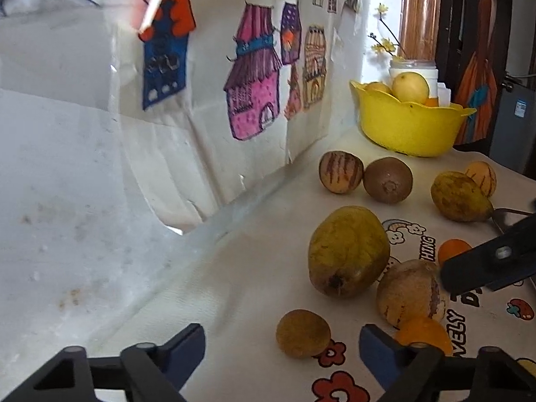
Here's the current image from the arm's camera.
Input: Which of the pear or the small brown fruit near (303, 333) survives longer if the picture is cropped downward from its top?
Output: The small brown fruit
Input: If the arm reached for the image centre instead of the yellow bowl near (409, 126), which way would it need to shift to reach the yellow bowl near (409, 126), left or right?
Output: Right
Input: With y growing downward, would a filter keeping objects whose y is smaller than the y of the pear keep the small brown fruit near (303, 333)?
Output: No
